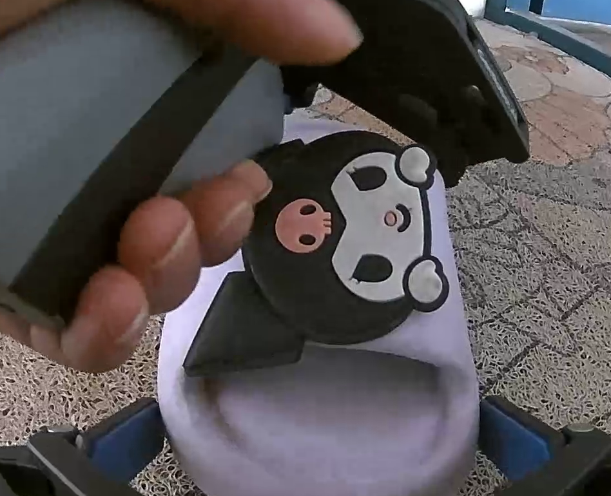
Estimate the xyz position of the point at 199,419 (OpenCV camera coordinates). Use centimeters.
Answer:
(-2.6, 4.1, 11.0)

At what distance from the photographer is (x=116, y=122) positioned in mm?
63

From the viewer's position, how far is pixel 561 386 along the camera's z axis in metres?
0.166

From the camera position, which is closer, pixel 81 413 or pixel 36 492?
pixel 36 492

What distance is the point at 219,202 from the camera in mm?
89

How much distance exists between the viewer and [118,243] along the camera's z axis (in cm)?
6.9

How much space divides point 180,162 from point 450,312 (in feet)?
0.247

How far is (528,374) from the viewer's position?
0.171m

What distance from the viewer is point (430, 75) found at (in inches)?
5.69

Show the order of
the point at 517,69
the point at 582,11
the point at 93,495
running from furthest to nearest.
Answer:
1. the point at 582,11
2. the point at 517,69
3. the point at 93,495

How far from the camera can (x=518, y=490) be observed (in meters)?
0.063

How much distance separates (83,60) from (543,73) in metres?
0.486

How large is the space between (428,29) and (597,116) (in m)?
0.329

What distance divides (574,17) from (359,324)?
797 millimetres

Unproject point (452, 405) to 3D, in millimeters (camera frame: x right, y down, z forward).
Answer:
(36, 39, 111)

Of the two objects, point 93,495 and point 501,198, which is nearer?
point 93,495

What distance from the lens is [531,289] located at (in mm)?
206

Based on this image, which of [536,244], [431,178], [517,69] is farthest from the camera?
[517,69]

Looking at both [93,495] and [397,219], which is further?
[397,219]

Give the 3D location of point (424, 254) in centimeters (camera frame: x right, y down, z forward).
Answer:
(2.9, 0.1, 11.4)

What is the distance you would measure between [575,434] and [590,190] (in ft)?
0.788

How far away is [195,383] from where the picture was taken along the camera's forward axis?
0.116 metres

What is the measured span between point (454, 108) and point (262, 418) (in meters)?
0.116
